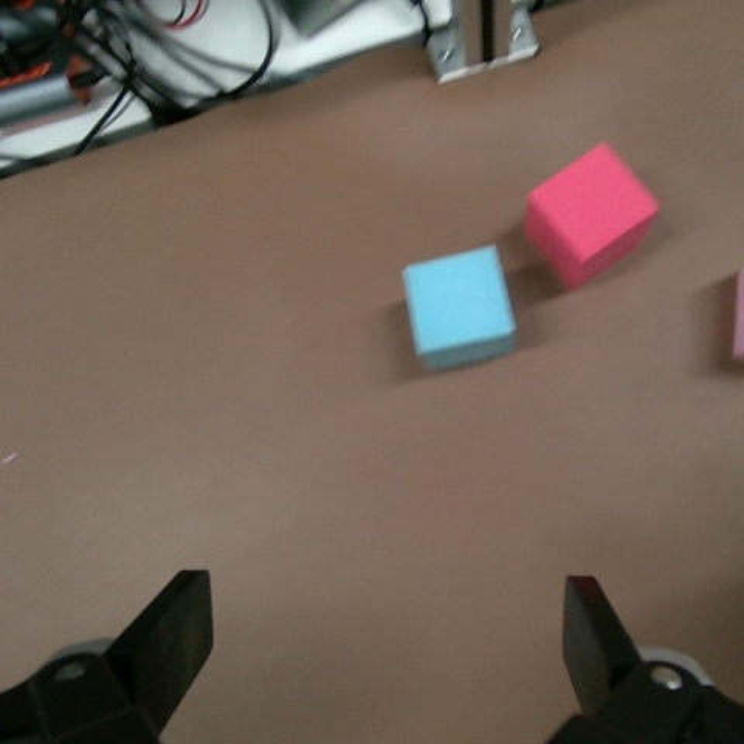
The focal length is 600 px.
If the pink block at (x=592, y=213) drifted to the left in the image and the small matte light-blue cube at (x=458, y=293) didn't move, would the two get closer horizontally?
yes
If the robot shifts sideways to the camera's left, does it go away from or toward the pink block at (x=592, y=213)?
away from
